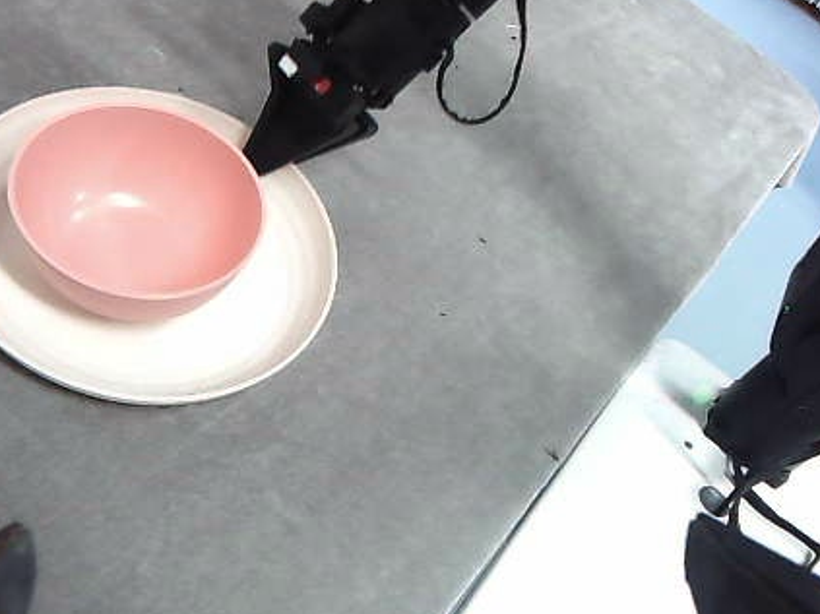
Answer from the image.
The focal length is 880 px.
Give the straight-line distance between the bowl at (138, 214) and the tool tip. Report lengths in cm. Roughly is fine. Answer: 39 centimeters
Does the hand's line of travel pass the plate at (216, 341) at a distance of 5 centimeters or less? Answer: no
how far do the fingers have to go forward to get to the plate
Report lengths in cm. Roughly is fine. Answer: 32 centimeters
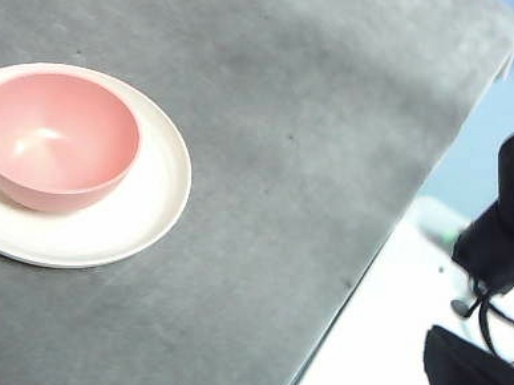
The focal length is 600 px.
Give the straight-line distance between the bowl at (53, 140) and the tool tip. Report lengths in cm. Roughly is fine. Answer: 39 centimeters
